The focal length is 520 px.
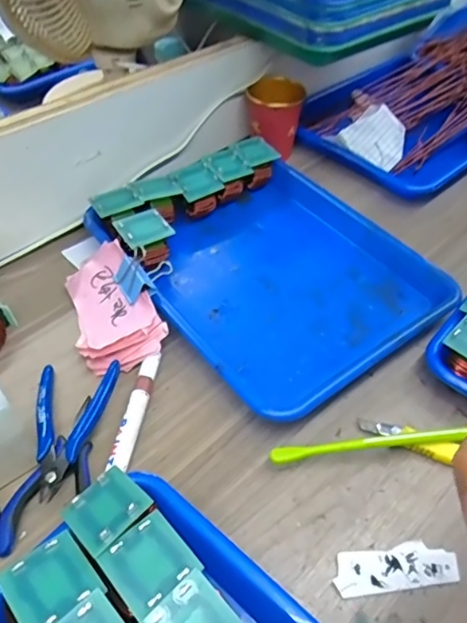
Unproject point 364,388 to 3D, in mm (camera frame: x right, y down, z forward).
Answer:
(115, 67, 449)

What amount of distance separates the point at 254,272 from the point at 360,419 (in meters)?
0.200

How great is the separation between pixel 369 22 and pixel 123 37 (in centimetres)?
27.6

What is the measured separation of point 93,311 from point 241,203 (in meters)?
0.238

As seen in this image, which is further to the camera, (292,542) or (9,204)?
(9,204)

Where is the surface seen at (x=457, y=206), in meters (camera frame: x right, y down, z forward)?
(0.287, -0.134, 0.660)

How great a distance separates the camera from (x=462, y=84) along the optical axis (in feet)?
2.433

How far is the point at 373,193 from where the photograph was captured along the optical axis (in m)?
0.702

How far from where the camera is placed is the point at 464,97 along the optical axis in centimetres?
74.1

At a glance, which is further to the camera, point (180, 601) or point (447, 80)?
point (447, 80)

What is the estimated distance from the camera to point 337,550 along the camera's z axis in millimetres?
352

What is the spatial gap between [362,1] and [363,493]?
1.627ft

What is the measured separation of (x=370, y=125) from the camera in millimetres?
654

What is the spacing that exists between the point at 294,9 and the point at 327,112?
363 millimetres

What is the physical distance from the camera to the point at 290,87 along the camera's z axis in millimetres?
656

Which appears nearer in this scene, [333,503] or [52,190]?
[333,503]

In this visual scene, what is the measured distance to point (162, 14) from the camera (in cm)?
57.8

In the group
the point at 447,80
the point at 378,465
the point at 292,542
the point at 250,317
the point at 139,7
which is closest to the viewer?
the point at 292,542

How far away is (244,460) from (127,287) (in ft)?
0.609

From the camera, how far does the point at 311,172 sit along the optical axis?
2.423ft

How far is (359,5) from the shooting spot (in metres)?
0.553

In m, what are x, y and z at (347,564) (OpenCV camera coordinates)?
(0.076, 0.170, 0.342)

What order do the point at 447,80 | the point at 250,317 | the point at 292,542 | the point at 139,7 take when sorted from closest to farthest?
the point at 292,542 < the point at 250,317 < the point at 139,7 < the point at 447,80
